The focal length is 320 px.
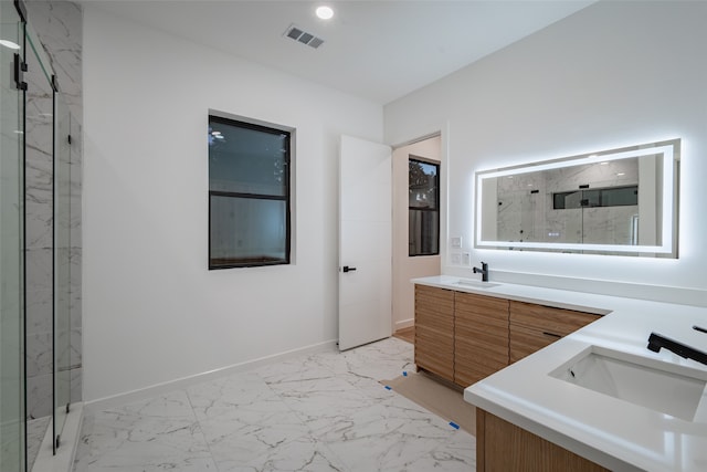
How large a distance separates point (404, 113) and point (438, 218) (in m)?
1.78

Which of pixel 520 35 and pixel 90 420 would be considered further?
pixel 520 35

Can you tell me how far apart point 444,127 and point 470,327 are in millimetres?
2013

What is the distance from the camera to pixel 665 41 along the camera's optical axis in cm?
201

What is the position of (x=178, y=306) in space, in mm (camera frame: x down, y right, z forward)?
(595, -1474, 2711)

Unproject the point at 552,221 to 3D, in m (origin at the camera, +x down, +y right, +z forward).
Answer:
(-0.11, 1.57, 2.54)

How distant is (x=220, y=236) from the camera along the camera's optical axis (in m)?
3.14

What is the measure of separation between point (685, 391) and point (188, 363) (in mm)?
3068

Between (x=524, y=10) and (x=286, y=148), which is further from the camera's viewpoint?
(x=286, y=148)

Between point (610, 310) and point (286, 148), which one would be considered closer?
point (610, 310)

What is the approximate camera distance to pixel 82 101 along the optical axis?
2.32 meters

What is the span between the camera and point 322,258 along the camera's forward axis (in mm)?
3572

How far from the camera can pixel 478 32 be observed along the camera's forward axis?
262cm

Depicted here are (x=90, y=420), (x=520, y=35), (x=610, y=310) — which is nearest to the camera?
(x=610, y=310)

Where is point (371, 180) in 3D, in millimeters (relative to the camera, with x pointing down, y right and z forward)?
(-653, 215, 3807)

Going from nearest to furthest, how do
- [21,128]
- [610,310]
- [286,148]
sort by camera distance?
1. [21,128]
2. [610,310]
3. [286,148]

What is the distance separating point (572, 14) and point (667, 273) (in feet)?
6.38

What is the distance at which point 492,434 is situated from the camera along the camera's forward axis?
83cm

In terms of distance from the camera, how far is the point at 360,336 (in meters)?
3.70

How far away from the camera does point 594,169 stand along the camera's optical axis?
7.59 feet

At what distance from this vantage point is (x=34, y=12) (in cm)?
216

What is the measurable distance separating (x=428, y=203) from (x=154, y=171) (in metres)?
3.52

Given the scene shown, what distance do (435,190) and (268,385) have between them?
3560 mm
